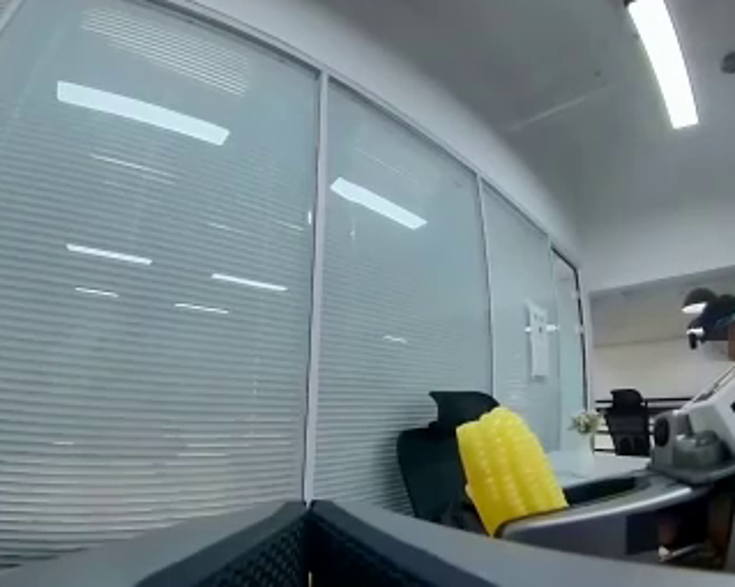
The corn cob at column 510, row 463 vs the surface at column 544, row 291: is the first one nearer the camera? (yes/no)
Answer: yes
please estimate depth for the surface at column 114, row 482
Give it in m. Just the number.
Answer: 0.570
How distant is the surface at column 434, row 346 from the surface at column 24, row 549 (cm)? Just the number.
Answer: 144.3
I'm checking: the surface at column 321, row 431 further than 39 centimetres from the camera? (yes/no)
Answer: yes
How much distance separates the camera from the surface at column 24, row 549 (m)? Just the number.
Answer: 0.390
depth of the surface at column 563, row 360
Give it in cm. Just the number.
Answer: 257.1
